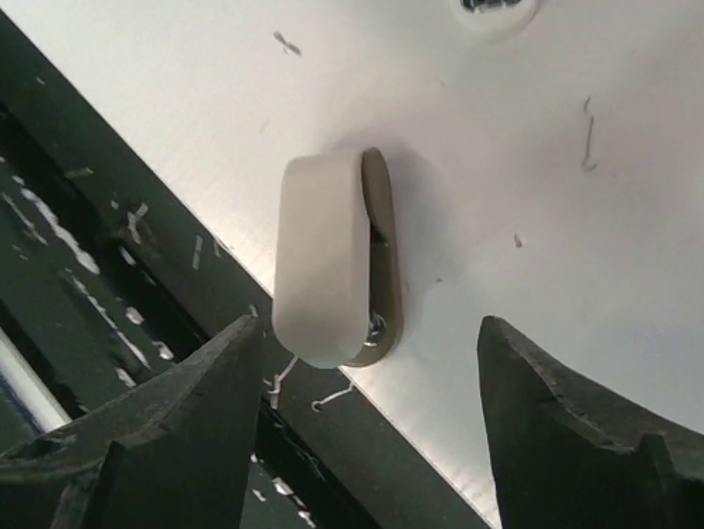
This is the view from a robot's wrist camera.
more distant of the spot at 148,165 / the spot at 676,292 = The spot at 148,165
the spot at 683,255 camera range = 168 mm
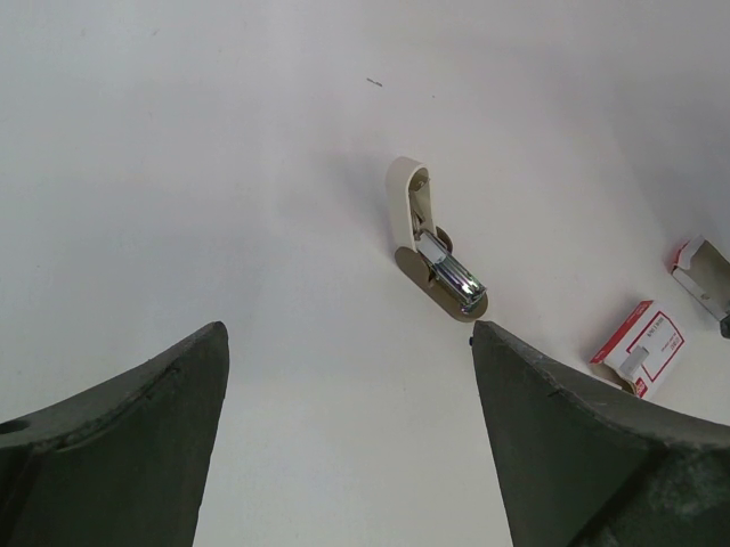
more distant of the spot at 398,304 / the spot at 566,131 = The spot at 566,131
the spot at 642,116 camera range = 420 mm
